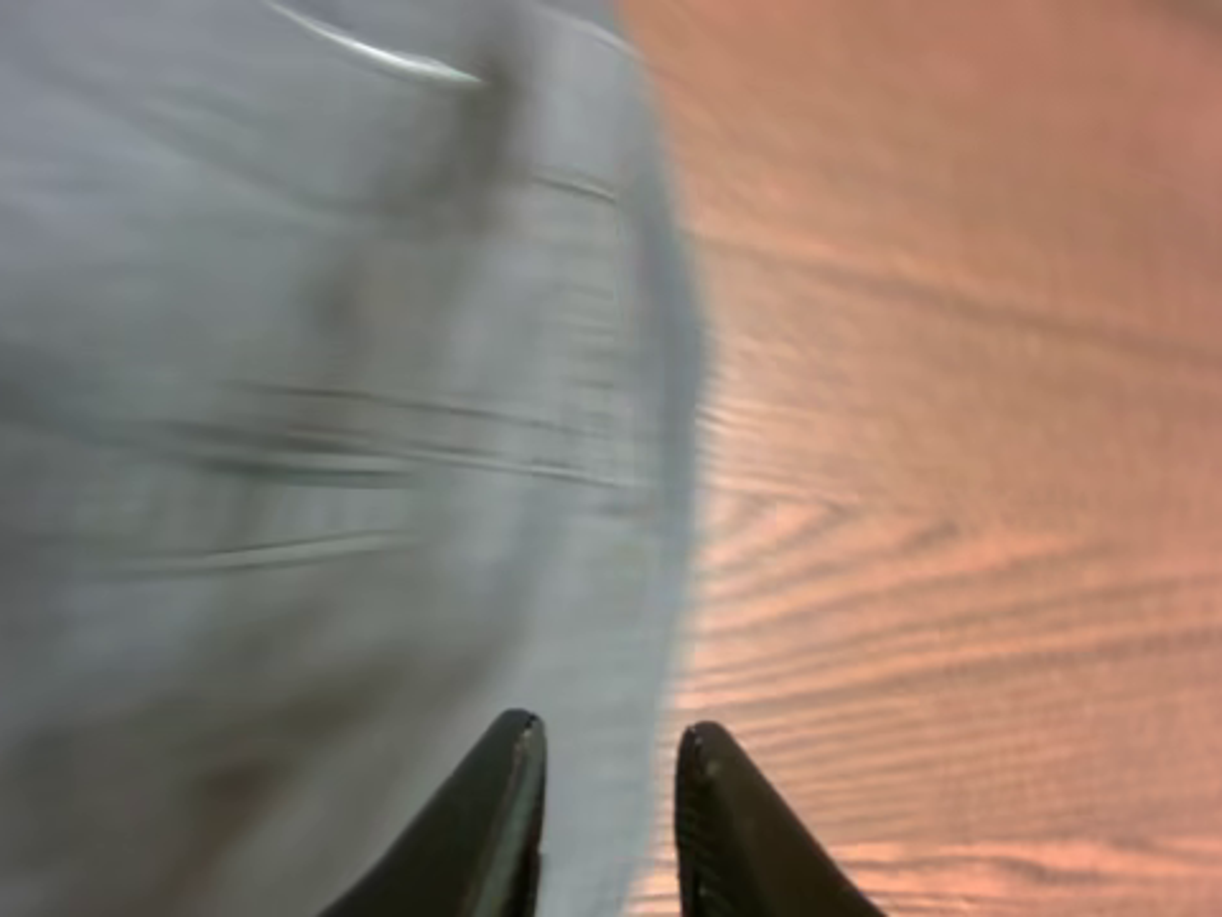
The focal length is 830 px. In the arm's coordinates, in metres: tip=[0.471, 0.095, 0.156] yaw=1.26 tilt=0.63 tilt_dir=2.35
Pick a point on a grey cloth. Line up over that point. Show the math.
Grey cloth: pixel (248, 322)
Spot straight below the gripper: (438, 616)
Error right in the picture ≈ -0.058 m
Error up in the picture ≈ 0.086 m
Picture right, in the arm's axes = (cos(yaw), sin(yaw)) = (cos(1.26), sin(1.26)) = (0.306, 0.952)
Picture up, in the arm's axes = (-sin(yaw), cos(yaw)) = (-0.952, 0.306)
Move = error right × picture right + error up × picture up = -0.058 × (0.306, 0.952) + 0.086 × (-0.952, 0.306) = (-0.100, -0.029) m
New position = tip + move = (0.471, 0.095) + (-0.100, -0.029) = (0.371, 0.066) m
Distance to move = √((-0.100)² + (-0.029)²) = 0.104 m
Lined up before moving (within 0.02 m)? 0.104 ≥ 0.02, so no
